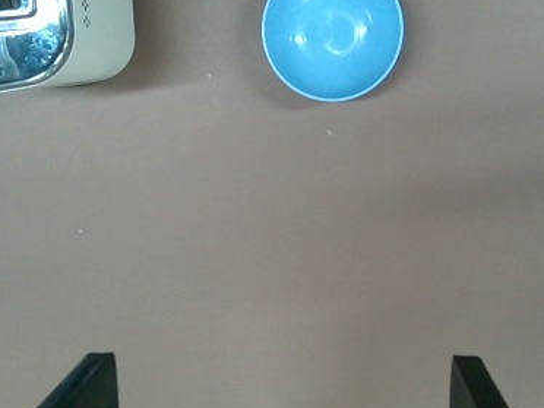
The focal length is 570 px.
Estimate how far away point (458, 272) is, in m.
0.64
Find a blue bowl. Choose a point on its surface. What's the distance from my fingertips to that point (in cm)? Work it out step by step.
Where the fingertips would meet: pixel (283, 390), depth ≈ 16.4 cm
Blue bowl: pixel (332, 16), depth ≈ 56.5 cm
Forward = object depth − fingertip depth = 56.5 − 16.4 = 40.1 cm
Right of the fingertips ≈ 2.4 cm
Down from the fingertips ≈ -22.1 cm
Distance = √(forward² + right² + down²) = √(40.1² + 2.4² + (-22.1)²) = 45.8 cm
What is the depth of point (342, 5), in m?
0.56
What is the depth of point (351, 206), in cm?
62.4
